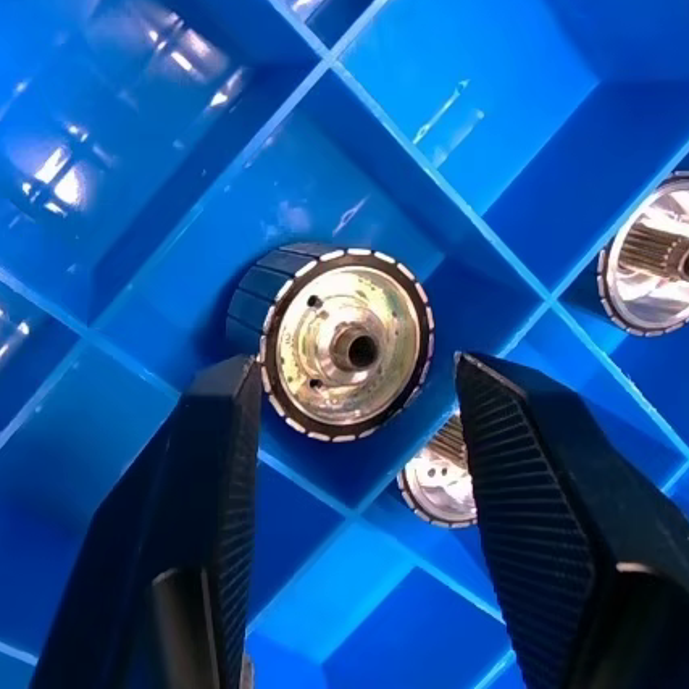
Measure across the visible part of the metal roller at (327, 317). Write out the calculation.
True size ≈ 4.0 cm
Edge pixels: (282, 249), (393, 415)
Size in the image = sqrt((393 - 282)^2 + (415 - 249)^2) = 200 px
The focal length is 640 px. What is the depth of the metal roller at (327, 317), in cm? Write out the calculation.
Distance from the camera = focal length * true size / size in the image = 640 * 4.0 / 200 = 12.8 cm
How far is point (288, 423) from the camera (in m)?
0.126
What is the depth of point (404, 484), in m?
0.135
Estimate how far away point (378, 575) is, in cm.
17.2
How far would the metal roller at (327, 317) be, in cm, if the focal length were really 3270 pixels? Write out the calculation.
Distance from the camera = focal length * true size / size in the image = 3270 * 4.0 / 200 = 65.4 cm
